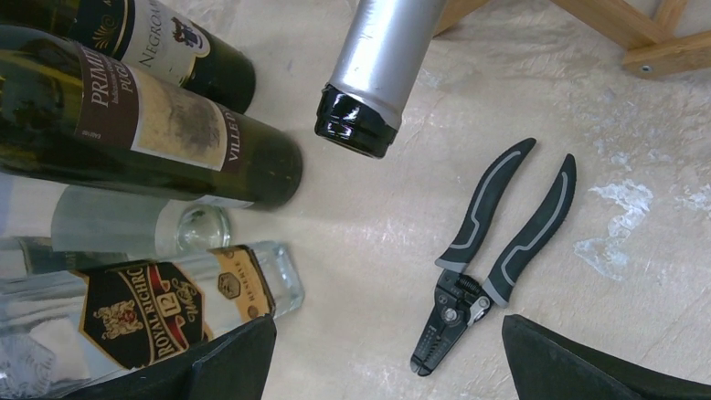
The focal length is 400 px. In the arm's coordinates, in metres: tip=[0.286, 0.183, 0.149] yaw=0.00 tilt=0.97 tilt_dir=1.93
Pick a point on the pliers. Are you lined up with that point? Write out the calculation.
Pliers: at (463, 299)
Going straight down, the gripper lands at: (477, 304)
Gap right in the picture ≈ -0.010 m
Gap up in the picture ≈ 0.003 m
Picture right, in the arm's axes = (cos(yaw), sin(yaw)) = (cos(0.00), sin(0.00)) = (1.000, 0.000)
Picture up, in the arm's axes = (-sin(yaw), cos(yaw)) = (0.000, 1.000)
Move = gap right × picture right + gap up × picture up = -0.010 × (1.000, 0.000) + 0.003 × (0.000, 1.000) = (-0.010, 0.003) m
Goal = tip + move = (0.286, 0.183) + (-0.010, 0.003) = (0.276, 0.186) m
Length of the move = √((-0.010)² + 0.003²) = 0.010 m
Lined up (within 0.02 m)? 0.010 < 0.02, so yes
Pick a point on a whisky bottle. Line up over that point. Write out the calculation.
Whisky bottle: at (95, 321)
Going straight down, the gripper lands at: (477, 304)
Gap right in the picture ≈ -0.167 m
Gap up in the picture ≈ -0.007 m
Picture right, in the arm's axes = (cos(yaw), sin(yaw)) = (cos(0.00), sin(0.00)) = (1.000, 0.000)
Picture up, in the arm's axes = (-sin(yaw), cos(yaw)) = (0.000, 1.000)
Move = gap right × picture right + gap up × picture up = -0.167 × (1.000, 0.000) + (-0.007) × (0.000, 1.000) = (-0.167, -0.007) m
Goal = tip + move = (0.286, 0.183) + (-0.167, -0.007) = (0.119, 0.176) m
Length of the move = √((-0.167)² + (-0.007)²) = 0.167 m
Lined up to begin with (within 0.02 m)? 0.167 ≥ 0.02, so no
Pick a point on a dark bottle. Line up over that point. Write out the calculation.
Dark bottle: at (135, 31)
Going straight down, the gripper lands at: (477, 304)
Gap right in the picture ≈ -0.202 m
Gap up in the picture ≈ 0.186 m
Picture right, in the arm's axes = (cos(yaw), sin(yaw)) = (cos(0.00), sin(0.00)) = (1.000, 0.000)
Picture up, in the arm's axes = (-sin(yaw), cos(yaw)) = (0.000, 1.000)
Move = gap right × picture right + gap up × picture up = -0.202 × (1.000, 0.000) + 0.186 × (0.000, 1.000) = (-0.202, 0.186) m
Goal = tip + move = (0.286, 0.183) + (-0.202, 0.186) = (0.084, 0.369) m
Length of the move = √((-0.202)² + 0.186²) = 0.275 m
Lined up to begin with (within 0.02 m)? 0.275 ≥ 0.02, so no
